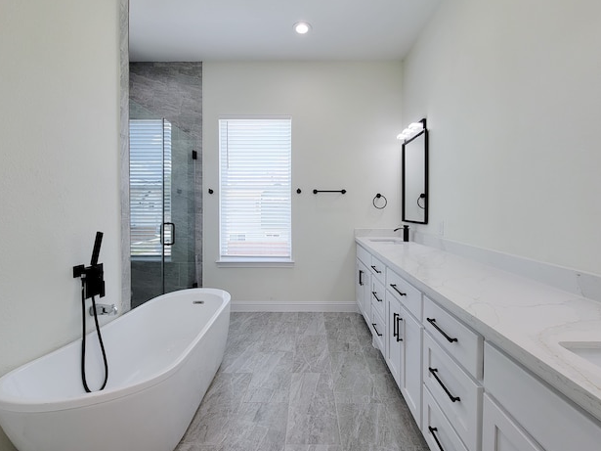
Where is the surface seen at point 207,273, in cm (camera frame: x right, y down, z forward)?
(-110, 56, 330)

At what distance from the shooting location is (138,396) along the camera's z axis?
1.05m

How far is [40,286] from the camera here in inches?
47.7

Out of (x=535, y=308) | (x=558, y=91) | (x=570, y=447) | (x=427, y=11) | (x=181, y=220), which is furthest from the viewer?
(x=181, y=220)

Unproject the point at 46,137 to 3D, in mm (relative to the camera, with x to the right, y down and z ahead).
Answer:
(-1121, -388, 1220)

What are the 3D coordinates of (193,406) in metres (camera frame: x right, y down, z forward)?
(-0.57, 0.96, 1.48)

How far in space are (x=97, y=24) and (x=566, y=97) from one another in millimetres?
2343

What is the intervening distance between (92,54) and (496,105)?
2279mm

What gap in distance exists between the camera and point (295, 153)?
323cm

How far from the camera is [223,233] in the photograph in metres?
3.33

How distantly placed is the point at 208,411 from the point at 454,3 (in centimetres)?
328

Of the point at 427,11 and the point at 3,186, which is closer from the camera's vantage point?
the point at 3,186

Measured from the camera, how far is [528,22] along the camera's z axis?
4.49 ft

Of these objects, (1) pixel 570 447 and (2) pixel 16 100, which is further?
(2) pixel 16 100

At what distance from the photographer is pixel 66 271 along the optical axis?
1.35 meters

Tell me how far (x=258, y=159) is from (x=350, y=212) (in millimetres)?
1252

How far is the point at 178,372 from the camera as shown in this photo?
4.04ft

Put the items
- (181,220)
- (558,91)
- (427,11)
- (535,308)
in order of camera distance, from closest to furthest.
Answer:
(535,308), (558,91), (427,11), (181,220)

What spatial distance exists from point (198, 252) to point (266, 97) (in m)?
1.98

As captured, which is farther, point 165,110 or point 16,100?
point 165,110

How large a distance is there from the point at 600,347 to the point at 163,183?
9.57 feet

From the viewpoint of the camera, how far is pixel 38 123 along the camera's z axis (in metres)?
1.18

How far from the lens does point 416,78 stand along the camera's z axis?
282cm
